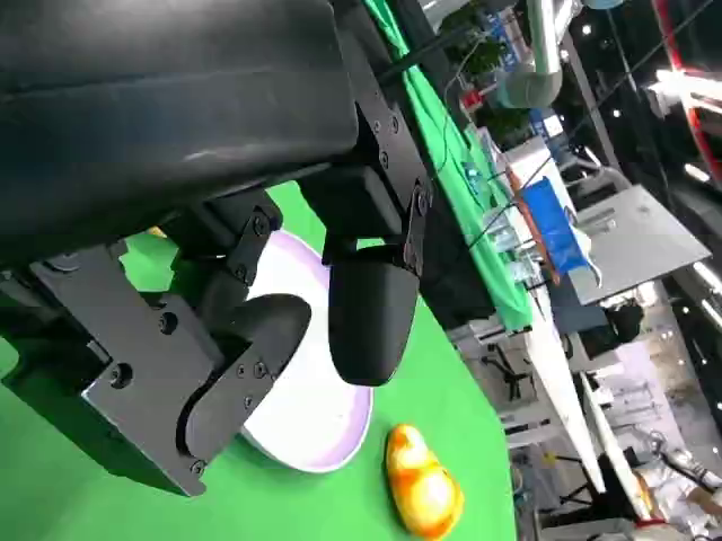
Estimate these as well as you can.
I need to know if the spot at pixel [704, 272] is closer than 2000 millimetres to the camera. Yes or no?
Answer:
No
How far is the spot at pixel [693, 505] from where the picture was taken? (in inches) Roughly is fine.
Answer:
94 inches
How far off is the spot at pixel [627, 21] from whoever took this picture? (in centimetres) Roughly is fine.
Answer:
429 centimetres
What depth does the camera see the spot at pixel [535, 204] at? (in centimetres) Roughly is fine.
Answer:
109 centimetres
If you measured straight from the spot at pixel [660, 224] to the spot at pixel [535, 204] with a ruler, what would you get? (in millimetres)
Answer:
659 millimetres
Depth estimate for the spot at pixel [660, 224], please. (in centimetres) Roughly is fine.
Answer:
145 centimetres
